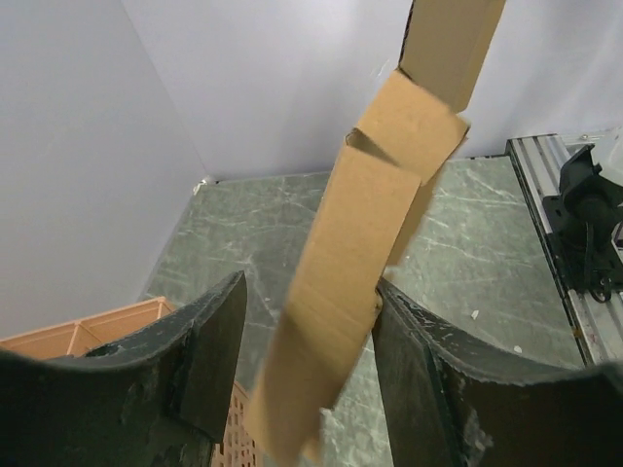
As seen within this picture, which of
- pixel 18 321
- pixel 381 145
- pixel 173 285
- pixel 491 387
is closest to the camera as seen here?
pixel 491 387

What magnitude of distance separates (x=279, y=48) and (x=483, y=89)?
0.401 meters

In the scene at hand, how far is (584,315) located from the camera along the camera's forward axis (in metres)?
0.517

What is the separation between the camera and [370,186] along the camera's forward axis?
135 millimetres

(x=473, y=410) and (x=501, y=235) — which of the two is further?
(x=501, y=235)

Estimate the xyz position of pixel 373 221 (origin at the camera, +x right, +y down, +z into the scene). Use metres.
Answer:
(0.022, -0.005, 0.136)

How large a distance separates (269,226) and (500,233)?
0.432 meters

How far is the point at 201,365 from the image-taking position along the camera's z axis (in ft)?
0.317

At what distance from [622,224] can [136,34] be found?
90.7cm

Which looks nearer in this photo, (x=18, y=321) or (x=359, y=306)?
(x=359, y=306)

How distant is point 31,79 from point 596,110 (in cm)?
98.3

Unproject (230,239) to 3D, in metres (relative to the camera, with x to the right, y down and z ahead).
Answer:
(-0.165, 0.008, 0.784)

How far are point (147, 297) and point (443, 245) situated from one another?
21.78 inches

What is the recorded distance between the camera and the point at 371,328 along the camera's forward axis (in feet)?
0.470

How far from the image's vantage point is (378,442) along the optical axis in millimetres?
467

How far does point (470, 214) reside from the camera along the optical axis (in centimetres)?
68.8

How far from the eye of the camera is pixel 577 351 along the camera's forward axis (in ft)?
1.601

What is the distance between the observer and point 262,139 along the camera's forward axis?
0.880m

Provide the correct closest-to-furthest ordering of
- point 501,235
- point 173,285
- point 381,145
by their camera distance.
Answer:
point 381,145, point 501,235, point 173,285

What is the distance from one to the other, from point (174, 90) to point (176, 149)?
0.125 meters

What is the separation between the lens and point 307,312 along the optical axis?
0.507 feet

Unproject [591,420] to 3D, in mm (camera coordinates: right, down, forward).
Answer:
(30, 20, 41)

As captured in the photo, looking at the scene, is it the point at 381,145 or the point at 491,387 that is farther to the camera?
the point at 381,145
